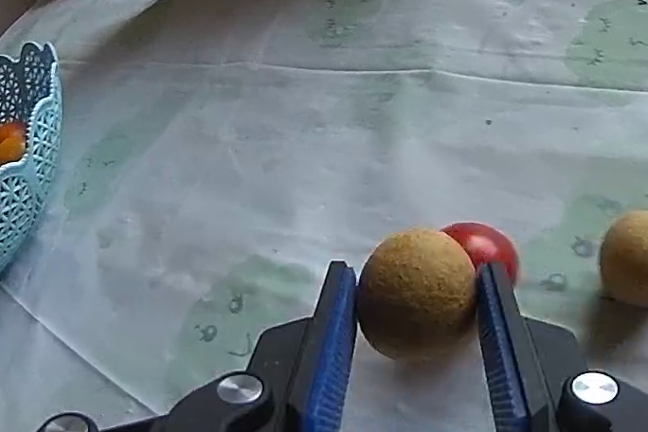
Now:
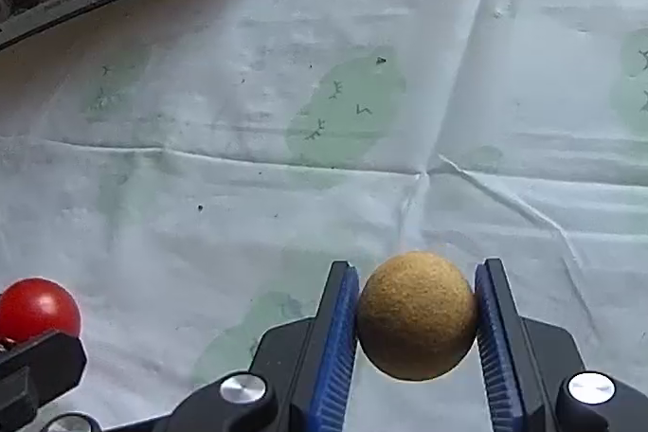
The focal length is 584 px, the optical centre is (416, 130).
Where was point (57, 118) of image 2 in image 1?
[280, 46]
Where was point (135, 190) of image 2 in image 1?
[406, 107]
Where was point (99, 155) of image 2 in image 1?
[347, 78]
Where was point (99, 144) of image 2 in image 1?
[345, 68]
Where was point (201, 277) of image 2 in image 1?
[504, 183]
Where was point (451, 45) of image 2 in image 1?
out of view
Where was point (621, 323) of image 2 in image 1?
out of view
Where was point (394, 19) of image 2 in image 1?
out of view
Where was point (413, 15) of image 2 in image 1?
out of view
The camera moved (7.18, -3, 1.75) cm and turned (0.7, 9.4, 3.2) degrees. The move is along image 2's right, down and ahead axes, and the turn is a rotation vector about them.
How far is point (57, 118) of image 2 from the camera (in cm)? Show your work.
Match in image 1: (280, 46)
Lens distortion: too large to triangulate
Estimated depth ~ 28.0 cm
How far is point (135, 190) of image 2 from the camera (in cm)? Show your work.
Match in image 1: (406, 107)
Lens distortion: too large to triangulate
Estimated depth ~ 22.3 cm
